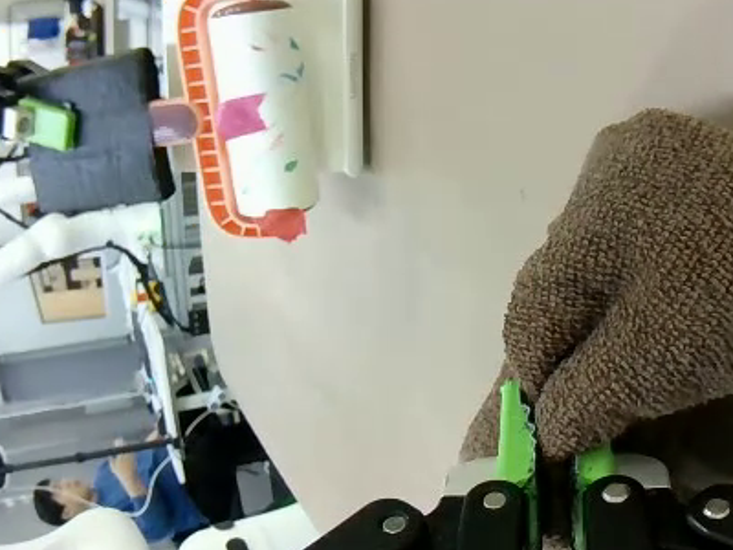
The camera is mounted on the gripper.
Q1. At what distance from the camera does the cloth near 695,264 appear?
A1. about 10.4 centimetres

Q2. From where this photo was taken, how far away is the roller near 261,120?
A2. about 30.4 centimetres

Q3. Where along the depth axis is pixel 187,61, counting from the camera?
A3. about 30.5 centimetres

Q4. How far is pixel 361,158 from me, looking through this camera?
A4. about 34.8 centimetres

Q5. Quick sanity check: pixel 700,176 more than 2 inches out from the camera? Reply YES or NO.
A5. YES

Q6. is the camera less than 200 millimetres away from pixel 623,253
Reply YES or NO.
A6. YES

